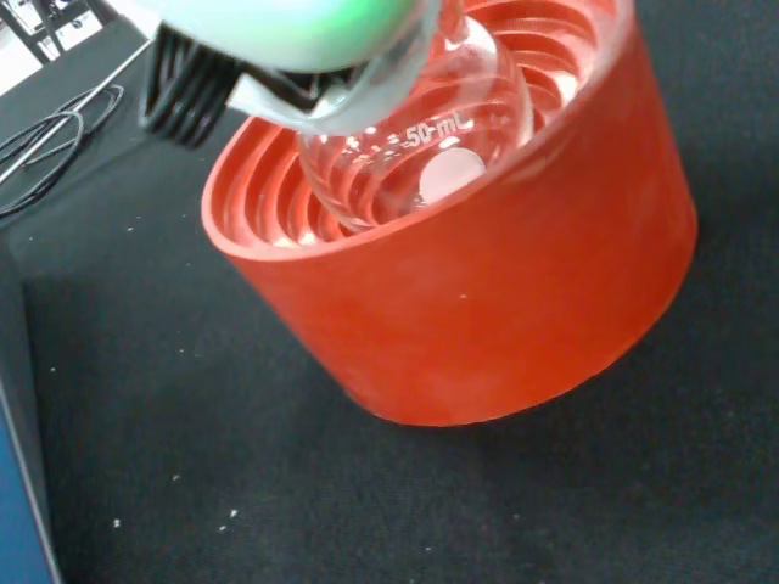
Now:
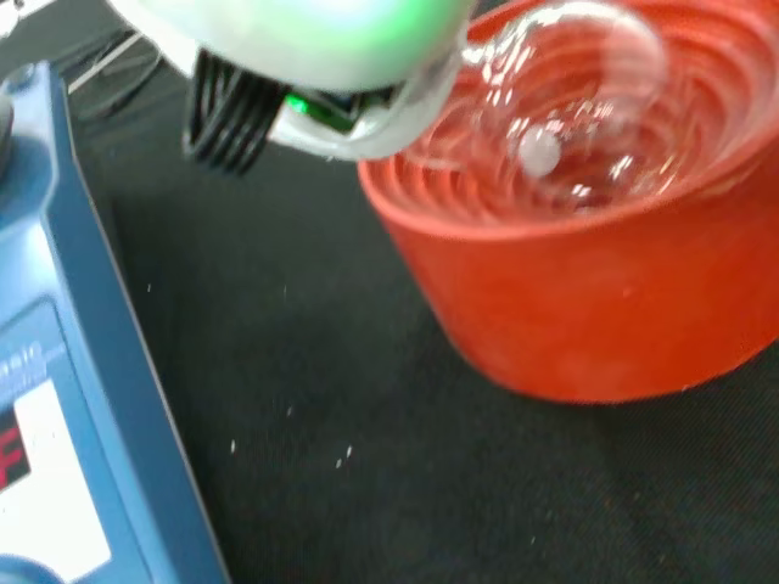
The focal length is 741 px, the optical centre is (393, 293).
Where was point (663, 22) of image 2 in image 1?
[500, 25]
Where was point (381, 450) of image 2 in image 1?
[265, 506]
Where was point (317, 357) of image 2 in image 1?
[207, 416]
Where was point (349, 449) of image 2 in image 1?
[234, 511]
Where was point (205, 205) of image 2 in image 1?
[111, 277]
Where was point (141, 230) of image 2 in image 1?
[49, 312]
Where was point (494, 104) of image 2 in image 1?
moved
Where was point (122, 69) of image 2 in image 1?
[47, 156]
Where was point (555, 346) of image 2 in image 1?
[413, 365]
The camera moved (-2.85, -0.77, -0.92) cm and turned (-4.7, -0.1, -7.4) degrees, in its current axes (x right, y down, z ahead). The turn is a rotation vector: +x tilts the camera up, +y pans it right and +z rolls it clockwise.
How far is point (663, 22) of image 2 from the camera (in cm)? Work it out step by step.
Match in image 1: (500, 25)
Lens distortion: small
Without the rotation = (500, 25) rotated by (4.7, 0.1, 7.4) degrees = (544, -29)
Parallax in x = 544 - 663 = -119 px
Pixels from centre = 544 - 393 = 151 px
Depth = (focal length × move right - pixels from centre × move ahead) / parallax = (741 × (-2.85) - 151 × (-0.92)) / (-119) = (-2111.85 - (-138.92)) / (-119) = -1972.93 / (-119) = 16.6 cm
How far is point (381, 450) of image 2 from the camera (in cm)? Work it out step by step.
Match in image 1: (265, 506)
Lens distortion: small
Without the rotation = (265, 506) rotated by (4.7, 0.1, 7.4) degrees = (247, 424)
Parallax in x = 247 - 381 = -134 px
Pixels from centre = 247 - 393 = -146 px
Depth = (focal length × move right - pixels from centre × move ahead) / parallax = (741 × (-2.85) - (-146) × (-0.92)) / (-134) = (-2111.85 - 134.32) / (-134) = -2246.17 / (-134) = 16.8 cm
